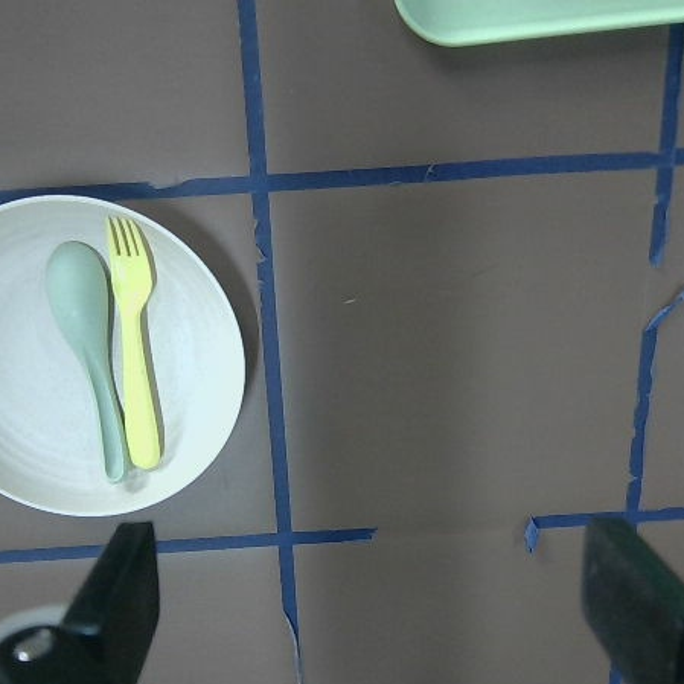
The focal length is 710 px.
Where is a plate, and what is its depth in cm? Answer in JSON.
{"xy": [2, 389], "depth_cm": 45.0}
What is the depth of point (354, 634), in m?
0.512
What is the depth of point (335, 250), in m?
0.430
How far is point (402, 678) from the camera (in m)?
0.525
